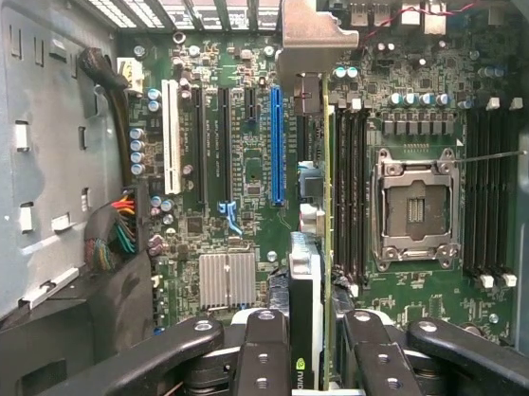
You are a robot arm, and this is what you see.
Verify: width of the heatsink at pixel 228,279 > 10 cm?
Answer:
nope
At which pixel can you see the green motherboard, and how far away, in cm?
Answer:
243,178, 30 cm
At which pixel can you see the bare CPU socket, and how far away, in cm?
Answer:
414,207, 31 cm
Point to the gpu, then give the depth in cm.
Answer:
307,291, 13 cm
